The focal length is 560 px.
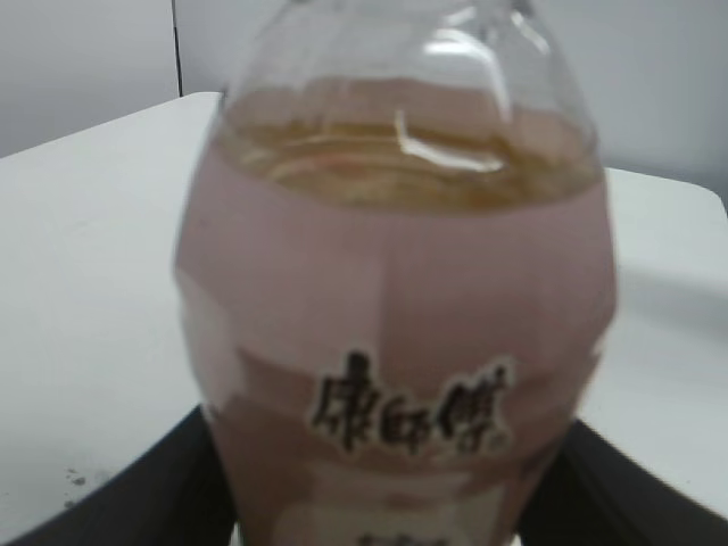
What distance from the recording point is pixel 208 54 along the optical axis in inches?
26.78

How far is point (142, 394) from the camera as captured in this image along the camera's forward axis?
28.5 cm

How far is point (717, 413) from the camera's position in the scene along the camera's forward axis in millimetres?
295

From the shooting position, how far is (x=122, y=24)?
2.046 ft

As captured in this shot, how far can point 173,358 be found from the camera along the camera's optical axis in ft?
1.010

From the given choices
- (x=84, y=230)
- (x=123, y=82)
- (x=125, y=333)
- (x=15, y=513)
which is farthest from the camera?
(x=123, y=82)

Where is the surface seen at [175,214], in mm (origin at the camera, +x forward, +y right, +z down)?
(440, -148, -31)

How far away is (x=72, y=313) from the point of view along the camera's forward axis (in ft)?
1.089

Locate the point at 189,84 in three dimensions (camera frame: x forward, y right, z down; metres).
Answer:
(0.714, -0.221, -0.215)

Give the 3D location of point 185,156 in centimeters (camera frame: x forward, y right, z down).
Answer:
(53.3, -16.9, -9.3)

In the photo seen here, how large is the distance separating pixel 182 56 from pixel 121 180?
0.917 feet

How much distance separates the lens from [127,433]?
0.862 feet

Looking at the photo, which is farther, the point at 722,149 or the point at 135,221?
the point at 722,149

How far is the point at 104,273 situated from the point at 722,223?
0.493 meters

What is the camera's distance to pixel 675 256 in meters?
0.431

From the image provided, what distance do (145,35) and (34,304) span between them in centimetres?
42.9

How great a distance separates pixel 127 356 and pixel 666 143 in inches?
20.31

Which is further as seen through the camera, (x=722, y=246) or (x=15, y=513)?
(x=722, y=246)

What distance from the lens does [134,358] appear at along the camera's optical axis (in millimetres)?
305

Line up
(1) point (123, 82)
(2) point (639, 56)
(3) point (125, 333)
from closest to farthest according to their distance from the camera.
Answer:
(3) point (125, 333), (2) point (639, 56), (1) point (123, 82)

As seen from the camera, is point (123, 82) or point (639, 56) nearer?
point (639, 56)

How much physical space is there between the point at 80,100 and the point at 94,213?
0.812ft

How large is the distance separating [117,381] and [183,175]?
252mm
